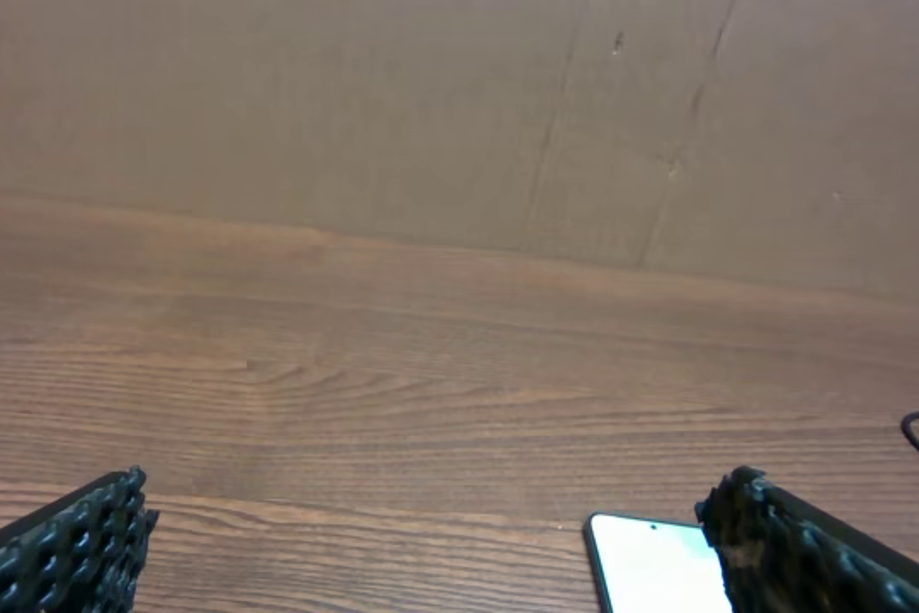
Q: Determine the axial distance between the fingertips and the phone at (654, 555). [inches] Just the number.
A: 5.3
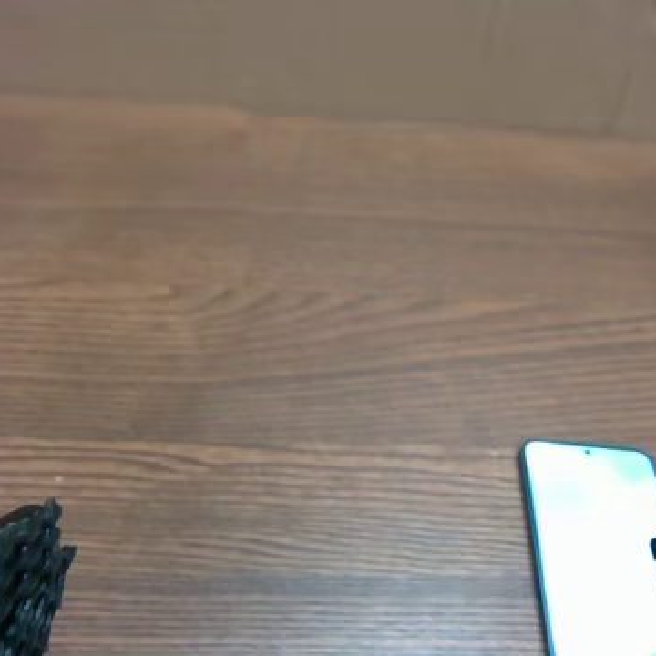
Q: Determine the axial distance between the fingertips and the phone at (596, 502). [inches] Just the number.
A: 6.8
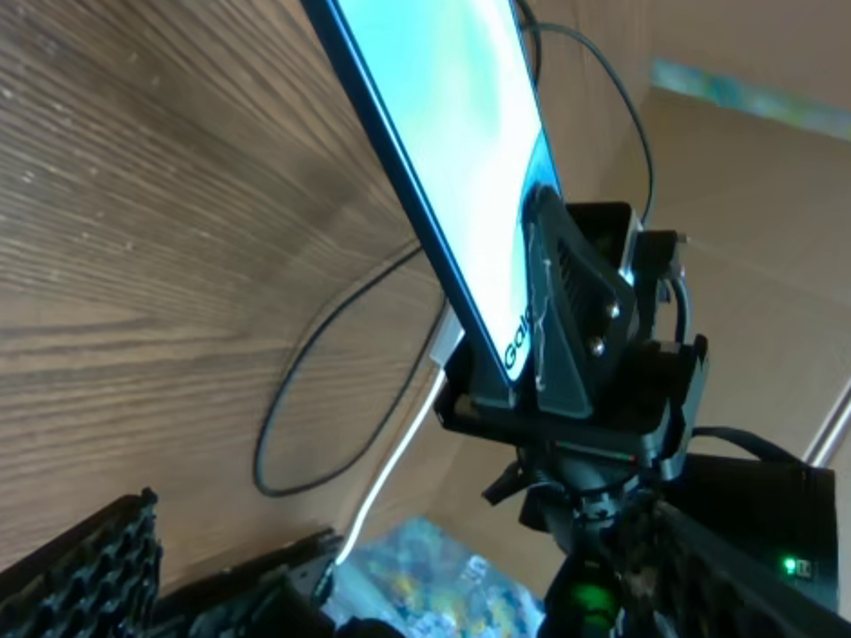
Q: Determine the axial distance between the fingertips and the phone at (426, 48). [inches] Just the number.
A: 3.3
